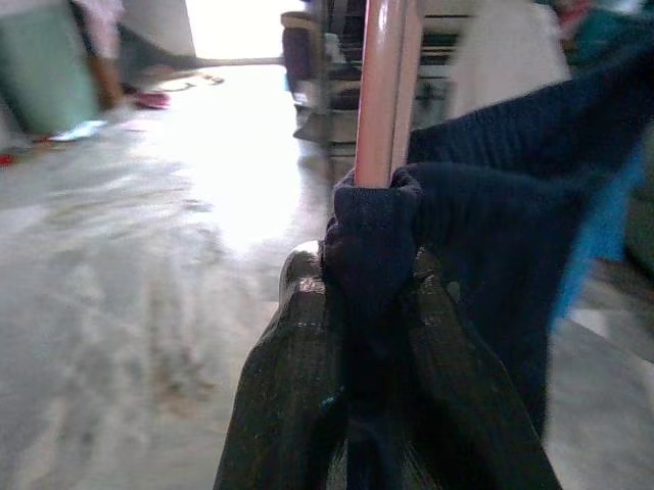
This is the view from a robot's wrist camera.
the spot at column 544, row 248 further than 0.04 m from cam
yes
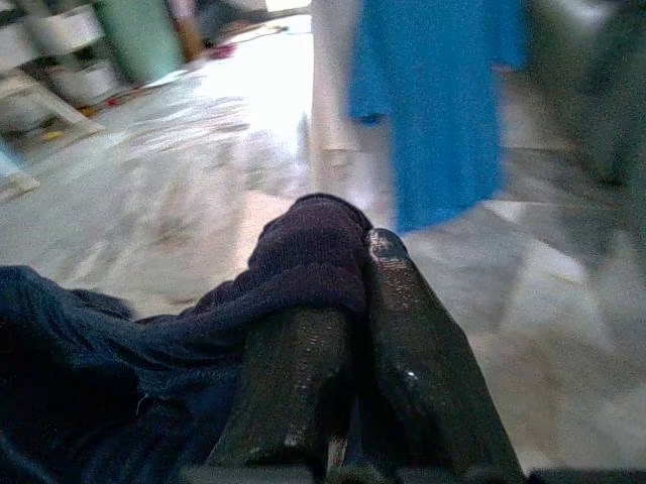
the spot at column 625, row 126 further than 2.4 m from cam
no
